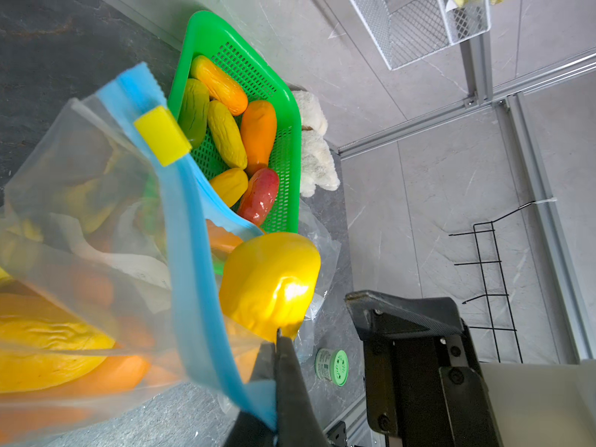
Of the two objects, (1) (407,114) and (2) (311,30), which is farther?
(1) (407,114)

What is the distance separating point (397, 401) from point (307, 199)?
56.3 cm

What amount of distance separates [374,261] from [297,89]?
0.561 m

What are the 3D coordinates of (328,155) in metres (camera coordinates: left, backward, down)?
(-0.067, -0.572, -0.146)

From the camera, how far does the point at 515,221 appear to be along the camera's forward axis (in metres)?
0.680

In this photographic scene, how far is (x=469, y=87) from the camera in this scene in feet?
2.247

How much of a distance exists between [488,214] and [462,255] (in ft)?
0.390

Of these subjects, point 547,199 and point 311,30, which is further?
point 547,199

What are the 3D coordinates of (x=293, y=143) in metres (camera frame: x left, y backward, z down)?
(0.011, -0.519, -0.157)

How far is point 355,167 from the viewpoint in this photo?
37.23 inches

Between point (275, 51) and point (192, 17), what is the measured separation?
0.199 m

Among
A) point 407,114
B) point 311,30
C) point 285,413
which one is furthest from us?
point 407,114

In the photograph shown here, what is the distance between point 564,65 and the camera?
0.614 metres

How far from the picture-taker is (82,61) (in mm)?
297

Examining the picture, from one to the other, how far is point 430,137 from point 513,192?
25.5 centimetres

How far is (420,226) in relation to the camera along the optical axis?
2.632 feet

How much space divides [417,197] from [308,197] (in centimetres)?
37.5

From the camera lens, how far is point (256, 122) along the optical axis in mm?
481

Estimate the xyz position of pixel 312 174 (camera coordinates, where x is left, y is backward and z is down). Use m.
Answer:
(-0.028, -0.520, -0.096)

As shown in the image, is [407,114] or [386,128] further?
[386,128]

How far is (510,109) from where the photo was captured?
0.681 metres

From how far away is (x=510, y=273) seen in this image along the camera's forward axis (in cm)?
67.7

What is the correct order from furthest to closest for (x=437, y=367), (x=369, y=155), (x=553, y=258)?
(x=369, y=155) → (x=553, y=258) → (x=437, y=367)
